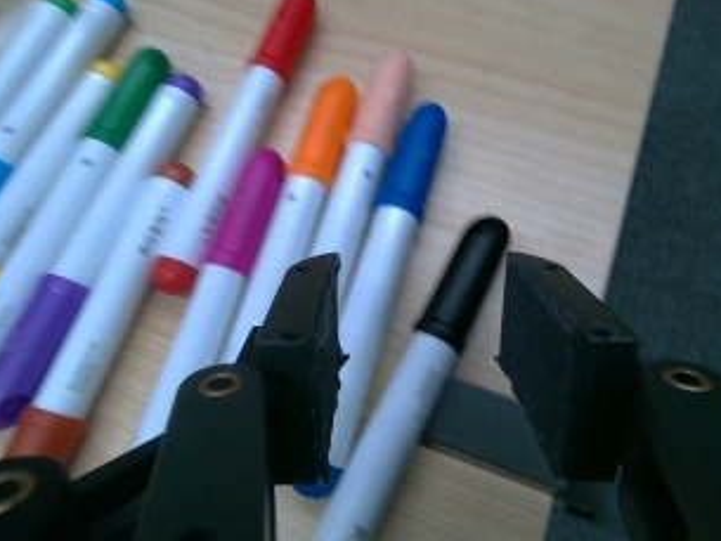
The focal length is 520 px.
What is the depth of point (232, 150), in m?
0.184
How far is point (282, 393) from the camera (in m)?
0.072
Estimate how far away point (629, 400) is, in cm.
7.1
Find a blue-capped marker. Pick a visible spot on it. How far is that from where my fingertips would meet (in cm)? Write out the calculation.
Where the fingertips would meet: pixel (417, 287), depth: about 11.2 cm
Blue-capped marker: pixel (400, 201), depth: about 17.5 cm
Ahead = object depth - fingertip depth = 17.5 - 11.2 = 6.3 cm
Right of the fingertips: about -0.1 cm
Down from the fingertips: about -2.5 cm
Distance = sqrt(ahead^2 + right^2 + down^2) = sqrt(6.3^2 + (-0.1)^2 + (-2.5)^2) = 6.8 cm
